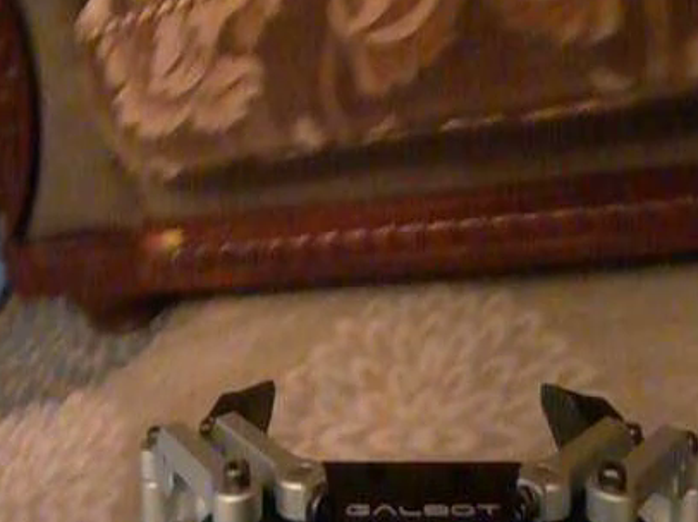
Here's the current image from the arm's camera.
**Question:** please estimate depth for the point at (348, 260)
(in meters)
**Answer:** around 0.776 metres

**Question:** Is the distance from the camera to the point at (210, 2) greater than the distance to the point at (336, 172)?
**Answer:** no

**Question:** distance from camera to the point at (545, 176)? (in meters)
**Answer:** around 0.677 metres

**Question:** How much is the distance from the point at (95, 447) to the point at (210, 2)? (in meters)
**Answer:** around 0.501 metres

**Question:** Report the depth value at the point at (95, 447). (in meters)
**Answer:** around 0.808 metres

**Question:** Distance from the point at (416, 102) to the point at (545, 176)? (in meters)
**Answer:** around 0.210 metres

**Question:** Is distance camera to the point at (416, 102) smaller than 0.3 metres?
**Answer:** no

